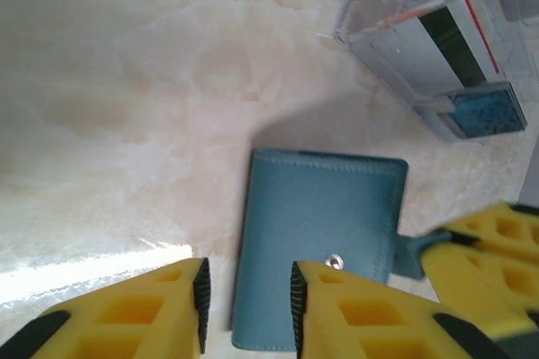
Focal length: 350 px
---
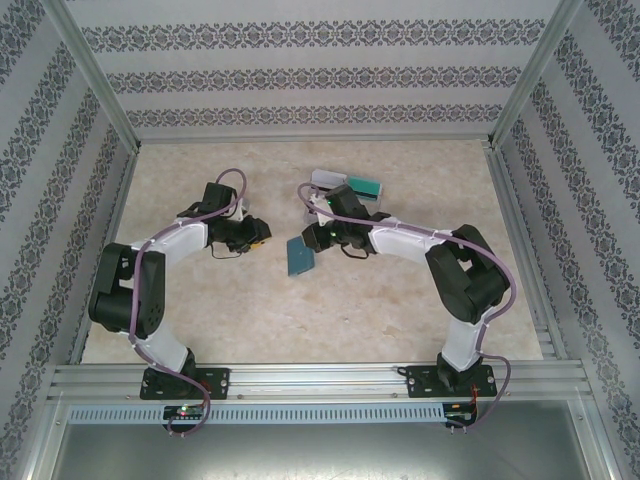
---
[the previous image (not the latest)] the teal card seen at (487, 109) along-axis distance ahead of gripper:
16.7 cm
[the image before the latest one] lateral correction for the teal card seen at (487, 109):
right by 16.8 cm
